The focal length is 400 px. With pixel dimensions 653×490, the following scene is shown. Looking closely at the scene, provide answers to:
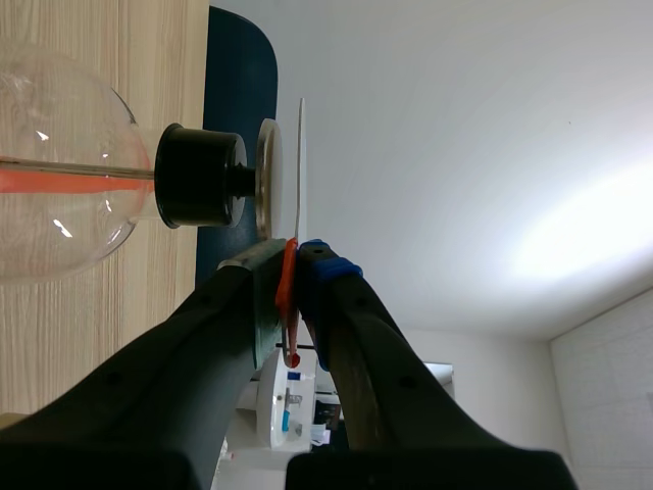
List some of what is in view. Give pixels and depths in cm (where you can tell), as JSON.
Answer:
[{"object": "metal top plate", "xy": [266, 179]}, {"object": "black stopper", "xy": [199, 176], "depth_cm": 13.6}]

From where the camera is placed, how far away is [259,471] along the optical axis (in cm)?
214.3

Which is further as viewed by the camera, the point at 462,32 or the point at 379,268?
the point at 379,268

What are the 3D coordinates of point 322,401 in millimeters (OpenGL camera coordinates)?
(-65, -1053, -2635)

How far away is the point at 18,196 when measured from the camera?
12.5 cm

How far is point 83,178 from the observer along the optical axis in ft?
0.430

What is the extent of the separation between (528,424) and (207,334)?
2.754m

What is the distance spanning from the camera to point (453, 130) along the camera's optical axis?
1191 mm

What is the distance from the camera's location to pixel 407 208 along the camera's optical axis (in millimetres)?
1522

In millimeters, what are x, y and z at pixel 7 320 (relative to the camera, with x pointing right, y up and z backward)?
(-191, -46, -232)

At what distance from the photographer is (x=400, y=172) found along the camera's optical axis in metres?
1.360

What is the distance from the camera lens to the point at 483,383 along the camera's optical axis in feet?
8.023

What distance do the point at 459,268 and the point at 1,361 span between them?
5.958 ft

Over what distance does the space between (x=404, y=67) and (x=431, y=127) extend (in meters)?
0.216

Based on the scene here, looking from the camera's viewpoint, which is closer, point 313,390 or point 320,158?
point 320,158

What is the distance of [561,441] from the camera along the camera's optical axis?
90.01 inches

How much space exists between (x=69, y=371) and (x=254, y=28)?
0.512 m

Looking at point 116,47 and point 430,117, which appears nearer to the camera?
point 116,47
